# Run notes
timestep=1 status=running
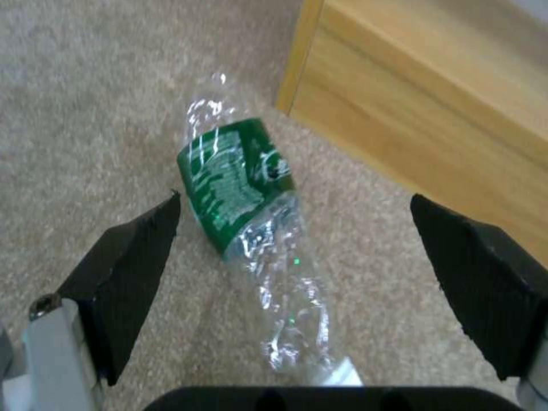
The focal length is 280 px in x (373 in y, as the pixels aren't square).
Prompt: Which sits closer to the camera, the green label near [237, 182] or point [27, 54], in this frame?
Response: the green label near [237, 182]

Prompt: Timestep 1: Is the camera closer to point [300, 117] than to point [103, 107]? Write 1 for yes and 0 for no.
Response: 0

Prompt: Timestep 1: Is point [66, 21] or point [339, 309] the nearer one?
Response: point [339, 309]

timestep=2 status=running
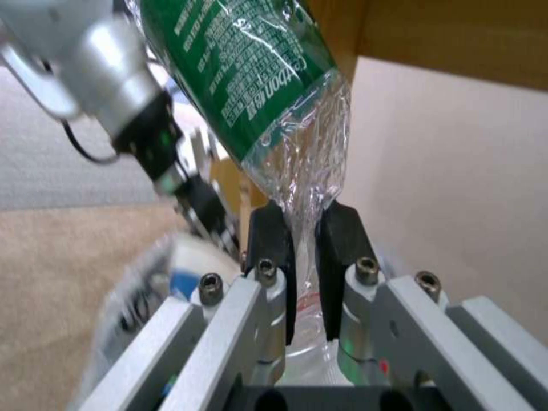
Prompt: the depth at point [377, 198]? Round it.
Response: 91 cm

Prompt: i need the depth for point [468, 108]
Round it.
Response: 71 cm

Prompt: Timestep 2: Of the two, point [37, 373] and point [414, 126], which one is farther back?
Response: point [414, 126]

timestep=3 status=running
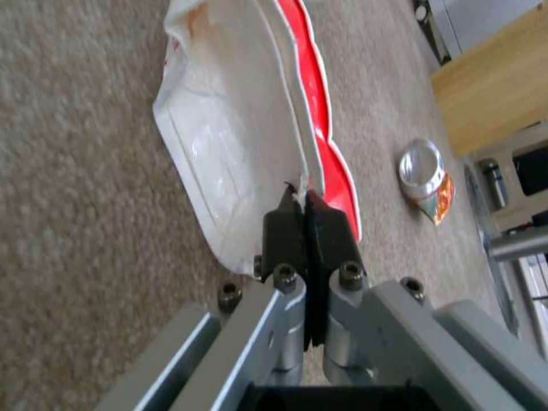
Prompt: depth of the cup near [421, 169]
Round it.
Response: 34 cm

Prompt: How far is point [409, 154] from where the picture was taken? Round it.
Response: 35 cm

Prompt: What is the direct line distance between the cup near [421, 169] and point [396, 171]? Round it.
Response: 3 cm

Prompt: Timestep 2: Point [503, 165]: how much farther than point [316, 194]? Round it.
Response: 55 cm

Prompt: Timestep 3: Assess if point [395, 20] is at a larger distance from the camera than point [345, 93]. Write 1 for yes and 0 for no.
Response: 1

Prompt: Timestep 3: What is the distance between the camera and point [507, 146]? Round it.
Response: 135 cm

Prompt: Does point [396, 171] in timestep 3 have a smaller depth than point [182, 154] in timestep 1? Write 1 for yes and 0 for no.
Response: 0

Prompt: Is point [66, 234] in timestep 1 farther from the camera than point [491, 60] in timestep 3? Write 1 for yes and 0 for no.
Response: 0

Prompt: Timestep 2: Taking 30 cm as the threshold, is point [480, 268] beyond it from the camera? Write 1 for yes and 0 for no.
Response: 1

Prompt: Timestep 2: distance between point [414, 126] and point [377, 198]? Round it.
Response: 20 cm

